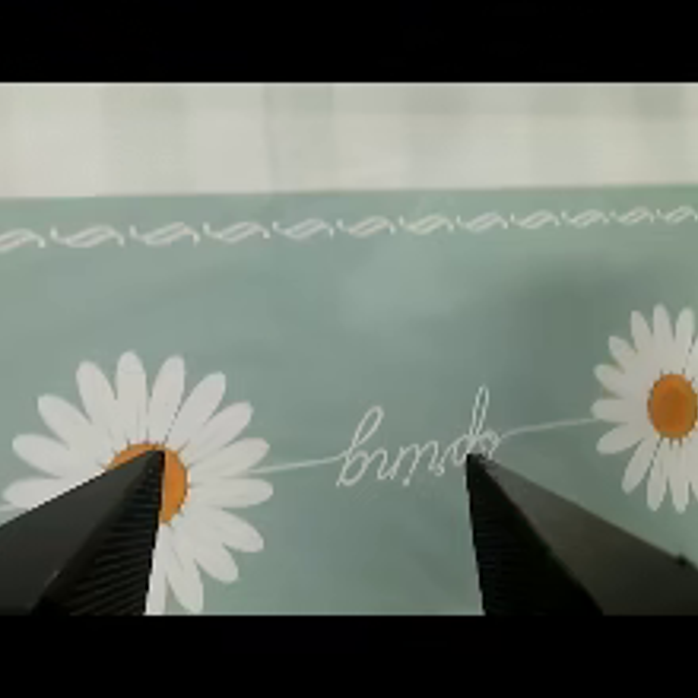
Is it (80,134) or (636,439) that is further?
(636,439)

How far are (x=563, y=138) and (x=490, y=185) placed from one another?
0.06m

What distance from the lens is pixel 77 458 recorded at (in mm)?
330

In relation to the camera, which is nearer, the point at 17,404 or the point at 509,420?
the point at 17,404

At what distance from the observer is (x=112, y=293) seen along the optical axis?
1.123ft

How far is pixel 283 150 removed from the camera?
1.243ft

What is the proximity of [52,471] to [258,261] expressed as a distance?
0.442ft

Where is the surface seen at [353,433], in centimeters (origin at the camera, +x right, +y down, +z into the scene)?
(0.2, 4.2, 38.1)

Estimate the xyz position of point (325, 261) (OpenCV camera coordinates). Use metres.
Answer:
(-0.012, -0.044, 0.383)

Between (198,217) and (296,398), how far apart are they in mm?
98

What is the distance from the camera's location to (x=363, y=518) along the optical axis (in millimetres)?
379

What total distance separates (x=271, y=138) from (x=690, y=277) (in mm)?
270

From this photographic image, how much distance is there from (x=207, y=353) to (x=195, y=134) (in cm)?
10.5

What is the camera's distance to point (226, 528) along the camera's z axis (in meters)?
0.35

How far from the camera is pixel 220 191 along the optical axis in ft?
1.20

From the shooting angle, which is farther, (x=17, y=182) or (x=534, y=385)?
(x=534, y=385)

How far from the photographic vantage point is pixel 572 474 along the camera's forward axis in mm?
429

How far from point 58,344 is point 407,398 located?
6.76 inches

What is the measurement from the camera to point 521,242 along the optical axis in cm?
42.8

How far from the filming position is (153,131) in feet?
1.17

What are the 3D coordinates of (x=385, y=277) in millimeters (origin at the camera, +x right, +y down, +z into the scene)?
(19, -37, 395)
